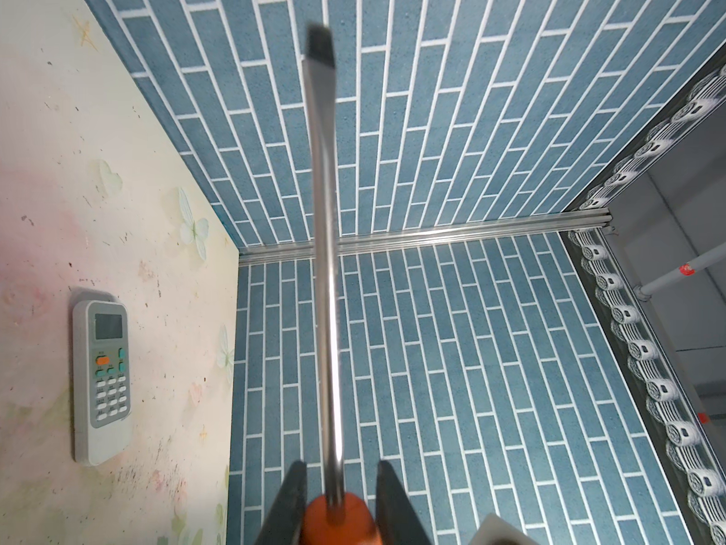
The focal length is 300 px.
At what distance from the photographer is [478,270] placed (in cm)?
79.3

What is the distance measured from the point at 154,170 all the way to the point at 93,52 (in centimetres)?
12.3

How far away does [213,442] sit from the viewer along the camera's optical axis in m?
0.485

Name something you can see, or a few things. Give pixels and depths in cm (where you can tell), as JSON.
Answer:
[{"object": "table", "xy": [9, 141], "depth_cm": 22.0}, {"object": "remote", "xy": [101, 373], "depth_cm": 25.2}, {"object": "screwdriver", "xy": [323, 236]}]

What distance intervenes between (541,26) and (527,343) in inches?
21.31

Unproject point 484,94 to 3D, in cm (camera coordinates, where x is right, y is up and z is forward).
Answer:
(19.0, 25.9, 52.5)

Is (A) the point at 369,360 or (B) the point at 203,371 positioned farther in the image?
(A) the point at 369,360

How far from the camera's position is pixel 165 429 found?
0.359 metres

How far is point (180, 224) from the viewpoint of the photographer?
0.463 metres

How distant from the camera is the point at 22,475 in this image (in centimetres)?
18.7

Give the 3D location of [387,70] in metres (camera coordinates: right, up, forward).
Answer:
(0.032, 0.268, 0.467)

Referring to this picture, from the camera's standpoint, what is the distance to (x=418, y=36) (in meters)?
0.438

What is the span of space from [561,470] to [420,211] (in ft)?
1.892

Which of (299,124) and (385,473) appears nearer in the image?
(385,473)

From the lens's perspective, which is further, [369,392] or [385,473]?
[369,392]

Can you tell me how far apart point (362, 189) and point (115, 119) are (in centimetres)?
42.8

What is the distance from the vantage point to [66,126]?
275 millimetres

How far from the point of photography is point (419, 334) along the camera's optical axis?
0.719m
